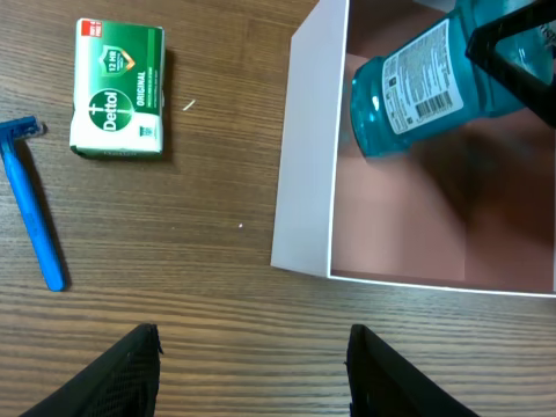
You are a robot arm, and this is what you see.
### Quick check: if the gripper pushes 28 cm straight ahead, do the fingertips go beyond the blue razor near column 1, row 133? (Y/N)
Y.

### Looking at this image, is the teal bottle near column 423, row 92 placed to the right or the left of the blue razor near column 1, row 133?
right

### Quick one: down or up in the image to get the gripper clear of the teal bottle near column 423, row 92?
down

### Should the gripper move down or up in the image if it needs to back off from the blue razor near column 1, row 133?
down

